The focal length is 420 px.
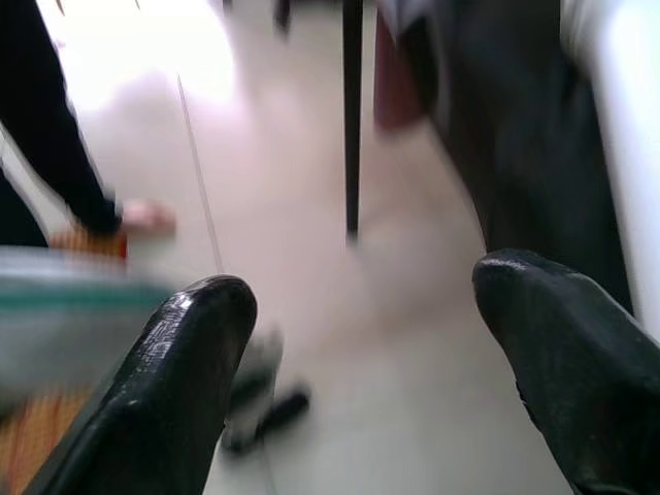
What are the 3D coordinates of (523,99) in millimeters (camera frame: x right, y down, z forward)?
(105, -78, 226)

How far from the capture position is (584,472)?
0.066 m

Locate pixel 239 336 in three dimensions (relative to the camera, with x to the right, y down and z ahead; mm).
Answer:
(-21, 21, 94)

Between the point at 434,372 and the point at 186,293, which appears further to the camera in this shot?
the point at 434,372

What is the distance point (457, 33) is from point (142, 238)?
0.881 meters

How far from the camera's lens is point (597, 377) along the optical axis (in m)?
0.062

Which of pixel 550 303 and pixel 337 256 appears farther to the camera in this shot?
pixel 337 256

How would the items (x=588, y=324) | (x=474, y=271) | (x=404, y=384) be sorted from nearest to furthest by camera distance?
(x=588, y=324)
(x=474, y=271)
(x=404, y=384)

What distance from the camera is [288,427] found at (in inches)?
31.09

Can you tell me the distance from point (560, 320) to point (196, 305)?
0.212ft

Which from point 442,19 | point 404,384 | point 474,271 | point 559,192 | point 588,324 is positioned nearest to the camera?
point 588,324

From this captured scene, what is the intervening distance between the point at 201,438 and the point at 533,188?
20.5 centimetres

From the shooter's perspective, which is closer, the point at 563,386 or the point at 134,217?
the point at 563,386

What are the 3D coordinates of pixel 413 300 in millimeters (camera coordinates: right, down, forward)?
(178, 127, 901)

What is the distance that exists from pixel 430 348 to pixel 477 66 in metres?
0.693

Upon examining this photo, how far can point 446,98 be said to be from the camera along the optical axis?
28.9cm

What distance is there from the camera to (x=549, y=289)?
7.5cm

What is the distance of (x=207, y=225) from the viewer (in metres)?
1.001

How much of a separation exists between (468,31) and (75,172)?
846mm

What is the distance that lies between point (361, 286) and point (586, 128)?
0.733m

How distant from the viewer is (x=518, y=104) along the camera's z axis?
22.8 cm

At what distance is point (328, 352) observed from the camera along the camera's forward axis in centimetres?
84.8

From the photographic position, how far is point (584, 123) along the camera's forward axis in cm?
20.1
